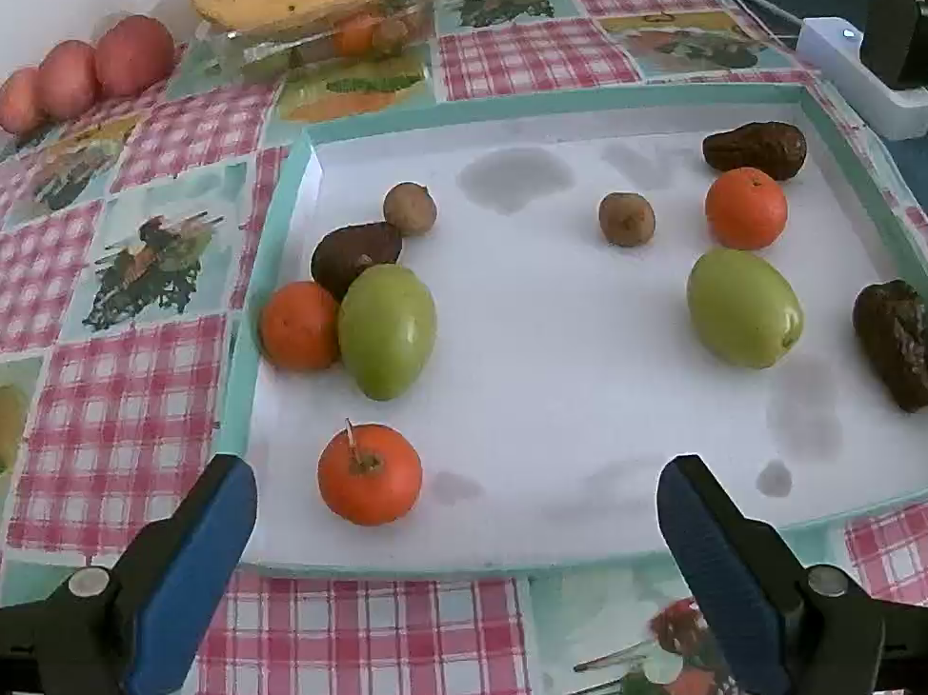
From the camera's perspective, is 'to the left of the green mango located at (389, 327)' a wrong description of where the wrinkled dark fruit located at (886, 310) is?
yes
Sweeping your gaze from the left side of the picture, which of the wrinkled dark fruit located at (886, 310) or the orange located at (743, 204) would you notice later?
the wrinkled dark fruit
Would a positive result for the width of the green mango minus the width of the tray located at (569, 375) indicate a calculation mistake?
yes
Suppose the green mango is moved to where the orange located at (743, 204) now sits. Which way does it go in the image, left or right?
right
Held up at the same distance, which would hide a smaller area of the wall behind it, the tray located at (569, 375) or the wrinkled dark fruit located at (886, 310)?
the wrinkled dark fruit
